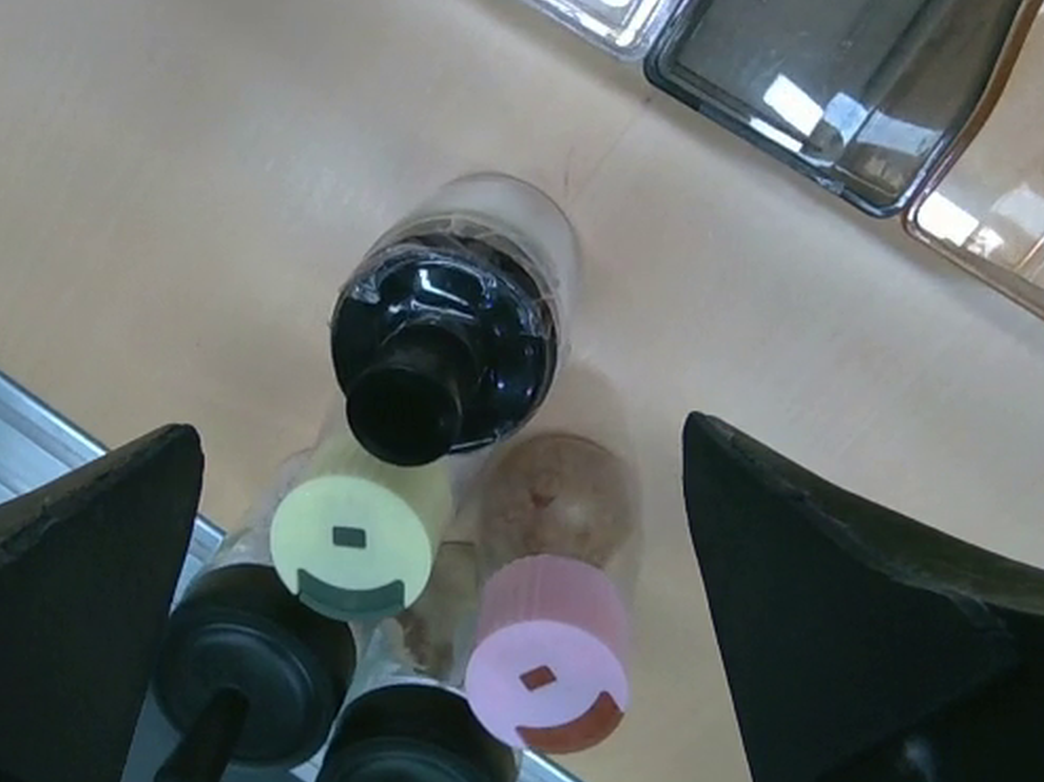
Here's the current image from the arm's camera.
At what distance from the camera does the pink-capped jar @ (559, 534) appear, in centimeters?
approximately 33.4 cm
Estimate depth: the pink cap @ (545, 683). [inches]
approximately 9.1 in
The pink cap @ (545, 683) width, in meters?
approximately 0.043 m
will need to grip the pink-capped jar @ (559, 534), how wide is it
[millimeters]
approximately 45 mm
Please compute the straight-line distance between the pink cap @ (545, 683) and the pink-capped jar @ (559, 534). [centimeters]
approximately 10.4 cm
